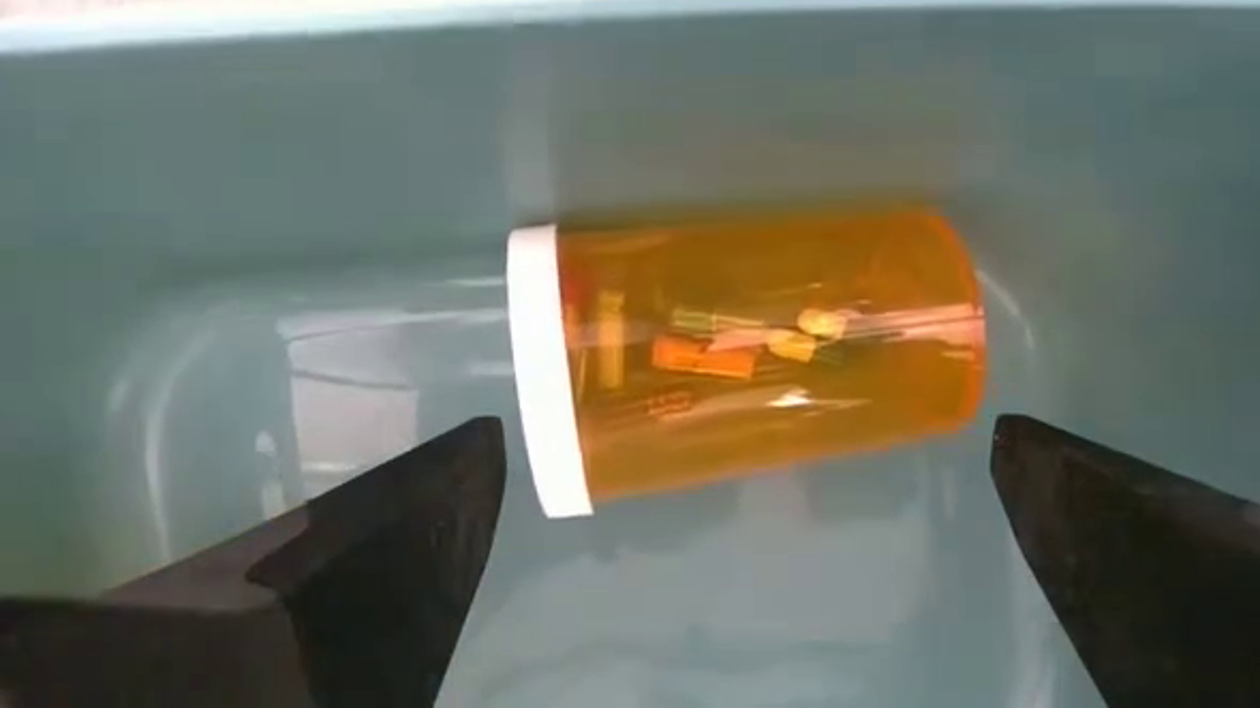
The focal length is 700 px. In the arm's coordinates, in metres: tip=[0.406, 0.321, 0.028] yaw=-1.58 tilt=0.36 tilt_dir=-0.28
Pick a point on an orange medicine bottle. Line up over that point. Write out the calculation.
Orange medicine bottle: pixel (747, 356)
Spot straight below the gripper: (753, 450)
Gap right in the picture ≈ -0.002 m
Gap up in the picture ≈ 0.015 m
Picture right, in the arm's axes = (cos(yaw), sin(yaw)) = (cos(-1.58), sin(-1.58)) = (-0.009, -1.000)
Picture up, in the arm's axes = (-sin(yaw), cos(yaw)) = (1.000, -0.009)
Move = gap right · picture right + gap up · picture up = -0.002 · (-0.009, -1.000) + 0.015 · (1.000, -0.009) = (0.015, 0.002) m
New position = tip + move = (0.406, 0.321) + (0.015, 0.002) = (0.421, 0.323) m
Length of the move = √(0.015² + 0.002²) = 0.015 m
Lined up before the move (within 0.02 m)? 0.015 < 0.02, so yes
